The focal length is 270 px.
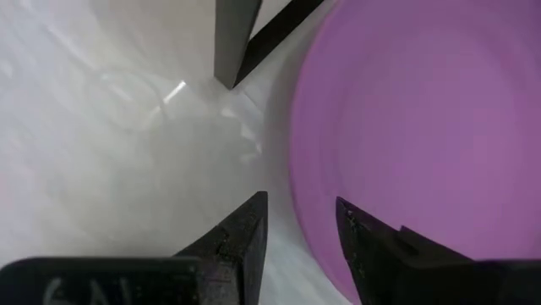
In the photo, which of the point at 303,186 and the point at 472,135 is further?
the point at 472,135

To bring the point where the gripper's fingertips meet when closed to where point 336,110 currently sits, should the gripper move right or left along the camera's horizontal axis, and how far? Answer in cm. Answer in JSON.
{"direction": "right", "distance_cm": 2.6}

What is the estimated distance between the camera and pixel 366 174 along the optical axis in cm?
16.0

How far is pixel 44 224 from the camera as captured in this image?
125mm

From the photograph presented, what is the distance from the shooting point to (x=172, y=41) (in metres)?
0.134

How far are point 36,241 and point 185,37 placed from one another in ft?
0.386

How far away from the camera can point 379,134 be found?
161 millimetres

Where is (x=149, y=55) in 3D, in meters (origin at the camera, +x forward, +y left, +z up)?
(0.132, 0.059, 0.048)

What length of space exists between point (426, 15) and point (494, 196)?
128 mm

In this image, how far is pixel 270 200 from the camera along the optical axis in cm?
15.0

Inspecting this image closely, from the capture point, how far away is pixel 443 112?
171mm

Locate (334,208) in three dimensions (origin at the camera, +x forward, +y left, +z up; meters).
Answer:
(0.152, -0.035, -0.030)

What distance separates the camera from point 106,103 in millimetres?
129

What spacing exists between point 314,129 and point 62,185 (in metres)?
0.125

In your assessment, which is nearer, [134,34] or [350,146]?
[134,34]

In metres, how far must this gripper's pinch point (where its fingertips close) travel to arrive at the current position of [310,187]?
0.039

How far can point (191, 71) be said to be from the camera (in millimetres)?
137

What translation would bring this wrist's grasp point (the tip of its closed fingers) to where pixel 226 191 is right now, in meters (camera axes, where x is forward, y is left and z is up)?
(0.035, 0.034, -0.001)

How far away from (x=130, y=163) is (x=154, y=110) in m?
0.028

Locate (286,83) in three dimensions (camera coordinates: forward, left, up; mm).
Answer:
(149, -9, 38)

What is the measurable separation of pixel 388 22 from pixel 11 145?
19.9 cm

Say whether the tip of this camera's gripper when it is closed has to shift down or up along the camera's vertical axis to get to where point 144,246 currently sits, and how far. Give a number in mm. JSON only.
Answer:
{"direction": "down", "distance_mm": 28}

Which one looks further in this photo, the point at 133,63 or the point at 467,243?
the point at 467,243

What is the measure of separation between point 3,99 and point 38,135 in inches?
0.77

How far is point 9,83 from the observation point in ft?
0.390
